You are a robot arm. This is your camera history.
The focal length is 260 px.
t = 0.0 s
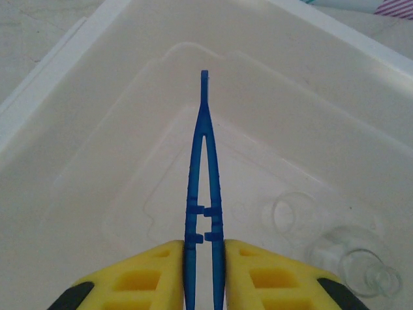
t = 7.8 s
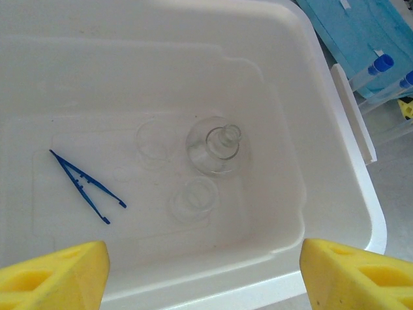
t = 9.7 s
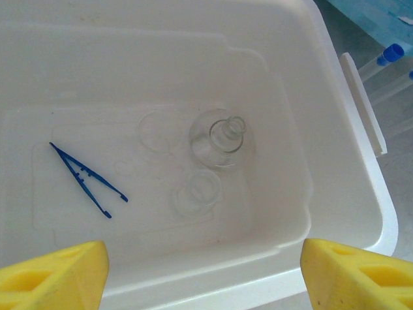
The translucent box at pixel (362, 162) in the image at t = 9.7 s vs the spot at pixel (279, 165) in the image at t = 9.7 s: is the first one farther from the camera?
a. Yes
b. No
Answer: b
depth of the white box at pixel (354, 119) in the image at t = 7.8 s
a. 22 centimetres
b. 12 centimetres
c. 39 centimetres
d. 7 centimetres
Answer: a
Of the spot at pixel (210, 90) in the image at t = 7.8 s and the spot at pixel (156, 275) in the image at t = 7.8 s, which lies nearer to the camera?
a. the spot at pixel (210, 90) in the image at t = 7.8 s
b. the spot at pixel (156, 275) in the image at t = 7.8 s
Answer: b
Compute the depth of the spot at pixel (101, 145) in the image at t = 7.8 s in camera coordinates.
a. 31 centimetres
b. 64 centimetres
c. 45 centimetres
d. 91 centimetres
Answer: a
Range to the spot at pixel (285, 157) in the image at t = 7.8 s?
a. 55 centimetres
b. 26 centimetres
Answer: b
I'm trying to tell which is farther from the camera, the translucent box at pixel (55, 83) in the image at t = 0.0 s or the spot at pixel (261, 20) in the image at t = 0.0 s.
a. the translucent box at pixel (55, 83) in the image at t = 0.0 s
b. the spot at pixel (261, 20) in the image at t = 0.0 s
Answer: b
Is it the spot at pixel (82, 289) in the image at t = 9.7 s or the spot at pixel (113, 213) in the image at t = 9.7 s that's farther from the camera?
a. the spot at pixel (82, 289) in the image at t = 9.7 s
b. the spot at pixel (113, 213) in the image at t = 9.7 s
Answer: b
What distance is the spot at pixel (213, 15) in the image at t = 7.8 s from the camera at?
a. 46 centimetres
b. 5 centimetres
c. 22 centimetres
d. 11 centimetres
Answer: c
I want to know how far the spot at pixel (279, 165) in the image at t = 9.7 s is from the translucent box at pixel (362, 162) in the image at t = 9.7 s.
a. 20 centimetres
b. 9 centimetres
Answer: b
